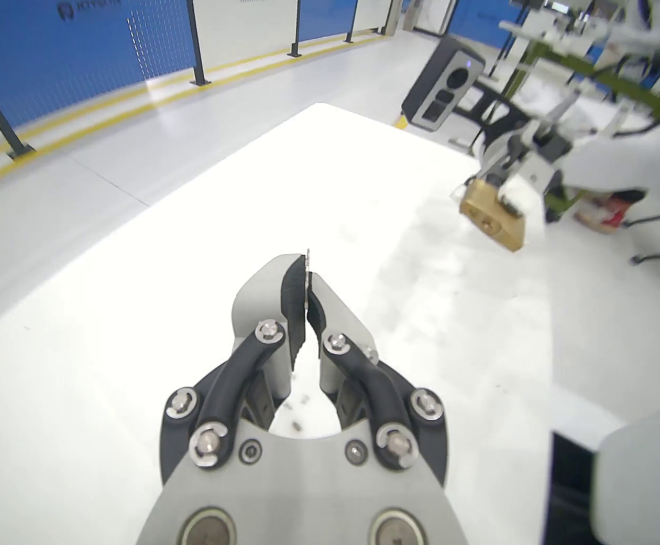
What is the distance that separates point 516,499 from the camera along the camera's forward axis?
0.738 feet

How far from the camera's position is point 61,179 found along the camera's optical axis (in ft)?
3.667

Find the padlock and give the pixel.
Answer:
(493, 219)

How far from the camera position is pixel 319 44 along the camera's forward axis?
314.9 cm

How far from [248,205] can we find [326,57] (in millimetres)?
3530

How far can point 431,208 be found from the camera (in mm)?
469

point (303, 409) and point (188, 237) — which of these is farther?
point (188, 237)

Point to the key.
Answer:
[303, 260]

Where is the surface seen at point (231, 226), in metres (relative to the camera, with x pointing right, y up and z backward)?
(-0.144, 0.067, -0.359)

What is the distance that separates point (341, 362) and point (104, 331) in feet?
0.956

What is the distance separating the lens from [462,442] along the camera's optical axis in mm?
248

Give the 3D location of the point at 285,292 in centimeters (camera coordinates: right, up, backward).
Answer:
(-1.9, -0.8, -10.4)

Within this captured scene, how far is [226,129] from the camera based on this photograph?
1.646 meters

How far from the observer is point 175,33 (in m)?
1.615

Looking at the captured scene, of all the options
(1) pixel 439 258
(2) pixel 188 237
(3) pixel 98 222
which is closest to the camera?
(2) pixel 188 237

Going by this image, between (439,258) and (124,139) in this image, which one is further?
(124,139)

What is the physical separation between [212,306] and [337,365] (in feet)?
0.792

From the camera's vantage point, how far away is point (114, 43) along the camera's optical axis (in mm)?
1325

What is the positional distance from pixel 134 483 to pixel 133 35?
2375 millimetres
